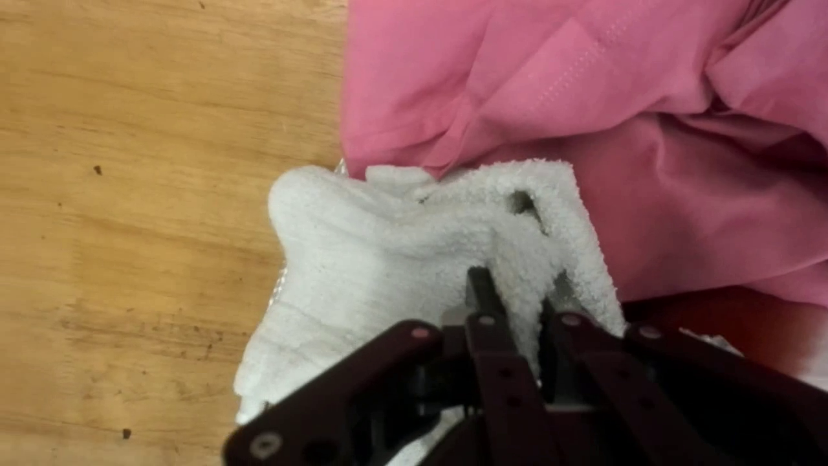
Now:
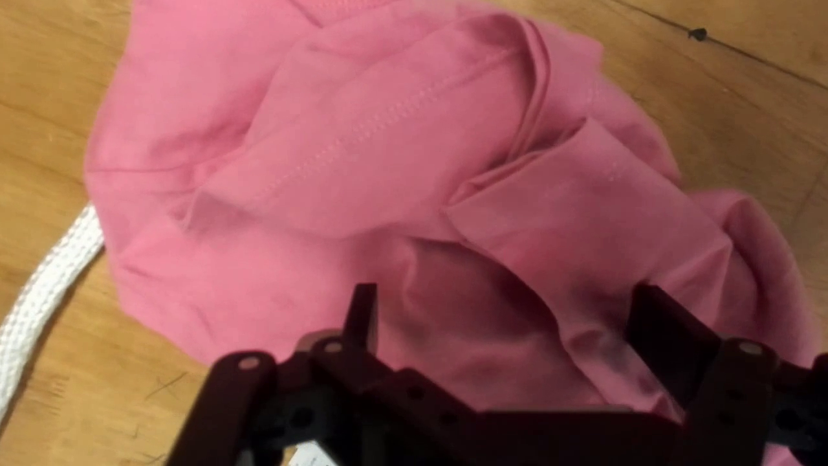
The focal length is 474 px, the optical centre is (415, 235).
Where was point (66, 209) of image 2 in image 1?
hidden
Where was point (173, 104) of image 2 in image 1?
[403, 68]
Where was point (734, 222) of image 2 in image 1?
out of view
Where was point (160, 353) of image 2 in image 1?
hidden
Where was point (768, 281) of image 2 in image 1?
out of view
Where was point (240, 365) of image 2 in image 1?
on the gripper
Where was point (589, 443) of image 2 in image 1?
on the gripper
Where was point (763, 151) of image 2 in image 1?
out of view
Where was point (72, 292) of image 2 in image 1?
hidden
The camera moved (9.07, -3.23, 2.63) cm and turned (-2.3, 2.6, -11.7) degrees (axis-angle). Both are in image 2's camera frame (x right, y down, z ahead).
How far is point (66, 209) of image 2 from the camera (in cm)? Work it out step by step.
Same point in image 1: hidden, so can't triangulate
Estimated depth ~ 20.2 cm
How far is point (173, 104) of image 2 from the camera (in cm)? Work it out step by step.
Same point in image 1: (403, 68)
Lens distortion: small
With the camera's turn undone = (403, 68) rotated by (2.3, -2.6, 11.7) degrees = (418, 45)
Shift in x = 418 - 173 = 245 px
Pixels from centre = 418 - 415 = 3 px
Depth = (focal length * move right - pixels from centre * move ahead) / shift = (474 * 9.07 - 3 * 2.63) / 245 = (4299.18 - 7.89) / 245 = 4291.29 / 245 = 17.5 cm
